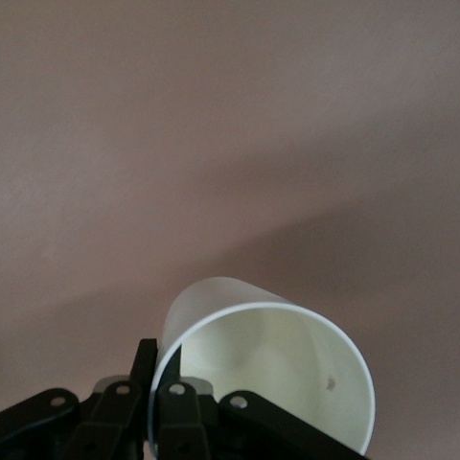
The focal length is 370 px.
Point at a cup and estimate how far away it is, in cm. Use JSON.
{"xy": [243, 339], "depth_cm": 20.7}
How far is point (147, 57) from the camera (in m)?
0.302
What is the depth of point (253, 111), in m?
0.310
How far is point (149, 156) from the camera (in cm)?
31.4
